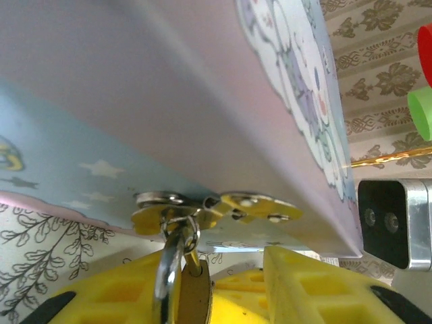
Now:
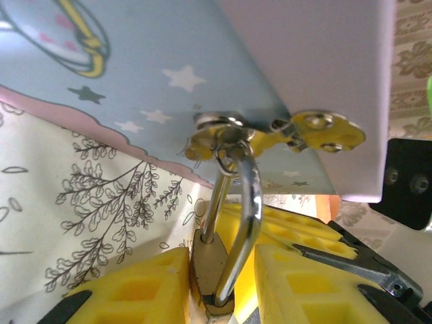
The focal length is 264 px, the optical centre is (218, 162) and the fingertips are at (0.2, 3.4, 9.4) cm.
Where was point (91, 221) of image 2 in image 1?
[38, 232]
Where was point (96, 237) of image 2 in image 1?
[43, 250]
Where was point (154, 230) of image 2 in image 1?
[117, 244]
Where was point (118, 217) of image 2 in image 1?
[71, 228]
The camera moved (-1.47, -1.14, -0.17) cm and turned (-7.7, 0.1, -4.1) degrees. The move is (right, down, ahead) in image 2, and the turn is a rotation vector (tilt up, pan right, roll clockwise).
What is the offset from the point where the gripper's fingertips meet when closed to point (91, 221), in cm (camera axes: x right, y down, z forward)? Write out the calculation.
Match in image 1: (38, 232)
Lens distortion: small
With the camera's turn undone = (38, 232) rotated by (7.7, -0.1, 4.1) degrees = (38, 183)
Parallax in x = 38 - 91 = -53 px
Pixels from centre = 38 - 218 = -180 px
Depth = (focal length * move right - pixels from centre * move ahead) / parallax = (264 * (-1.47) - (-180) * (-0.17)) / (-53) = (-388.08 - 30.6) / (-53) = -418.68 / (-53) = 7.9 cm
Right of the camera = (x - centre x) * depth / focal length = (91 - 218) * 7.9 / 264 = -3.8 cm
Down from the camera = (y - centre y) * depth / focal length = (221 - 162) * 7.9 / 264 = 1.8 cm
From the fingertips = (right, down, depth) - fingertips = (-3.8, 1.8, 7.9) - (0.2, 3.4, 9.4) = (-4.0, -1.6, -1.5) cm
Between the fingers? no
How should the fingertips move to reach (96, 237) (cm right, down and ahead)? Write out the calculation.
Match in image 1: (43, 250)
Lens distortion: small
With the camera's turn undone = (43, 250) rotated by (7.7, -0.1, 4.1) degrees = (43, 200)
Parallax in x = 43 - 96 = -53 px
Pixels from centre = 43 - 218 = -175 px
Depth = (focal length * move right - pixels from centre * move ahead) / parallax = (264 * (-1.47) - (-175) * (-0.17)) / (-53) = (-388.08 - 29.75) / (-53) = -417.83 / (-53) = 7.9 cm
Right of the camera = (x - centre x) * depth / focal length = (96 - 218) * 7.9 / 264 = -3.7 cm
Down from the camera = (y - centre y) * depth / focal length = (237 - 162) * 7.9 / 264 = 2.2 cm
From the fingertips = (right, down, depth) - fingertips = (-3.7, 2.2, 7.9) - (0.2, 3.4, 9.4) = (-3.9, -1.2, -1.5) cm
Between the fingers? maybe
